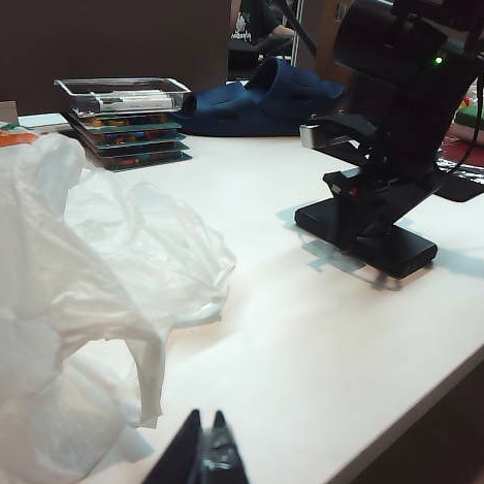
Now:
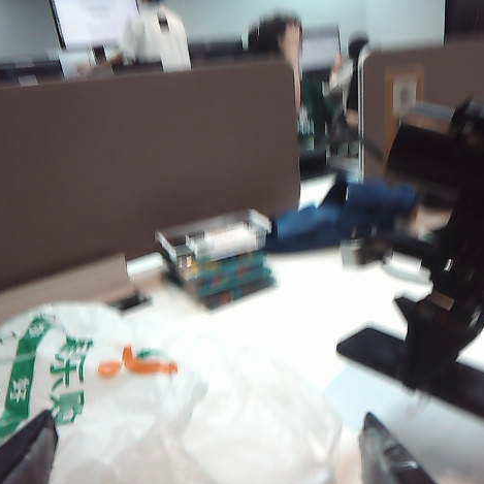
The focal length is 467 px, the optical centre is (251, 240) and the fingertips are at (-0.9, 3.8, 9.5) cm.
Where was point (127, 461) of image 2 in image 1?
out of view
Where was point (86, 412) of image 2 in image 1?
out of view
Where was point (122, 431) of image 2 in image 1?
out of view
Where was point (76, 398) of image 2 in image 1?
out of view
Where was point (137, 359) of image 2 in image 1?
[1, 131]
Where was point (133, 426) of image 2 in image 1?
out of view
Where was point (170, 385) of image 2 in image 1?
[35, 144]
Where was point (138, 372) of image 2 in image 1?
[0, 143]
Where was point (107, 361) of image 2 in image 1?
out of view
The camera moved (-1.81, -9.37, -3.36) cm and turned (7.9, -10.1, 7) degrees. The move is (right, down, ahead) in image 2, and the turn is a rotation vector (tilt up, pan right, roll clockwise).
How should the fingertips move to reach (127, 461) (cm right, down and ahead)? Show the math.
Match in image 1: out of view, so can't triangulate
Estimated depth ≈ 26.2 cm
Right of the camera = (x − centre x) × depth ÷ focal length = (127 − 251) × 26.2 ÷ 467 = -7.0 cm
Down from the camera = (y − centre y) × depth ÷ focal length = (461 − 240) × 26.2 ÷ 467 = 12.4 cm
Offset = (right, down, depth) − fingertips = (-7.0, 12.4, 26.2) − (-0.9, 3.8, 9.5) = (-6.1, 8.6, 16.7) cm
Would the fingertips close on that exact spot? no
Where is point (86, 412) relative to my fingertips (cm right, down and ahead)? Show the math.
Match in image 1: out of view, so can't triangulate
Estimated depth ≈ 31.4 cm
Right of the camera = (x − centre x) × depth ÷ focal length = (86 − 251) × 31.4 ÷ 467 = -11.1 cm
Down from the camera = (y − centre y) × depth ÷ focal length = (412 − 240) × 31.4 ÷ 467 = 11.6 cm
Offset = (right, down, depth) − fingertips = (-11.1, 11.6, 31.4) − (-0.9, 3.8, 9.5) = (-10.2, 7.8, 21.9) cm
Would the fingertips close on that exact spot? no
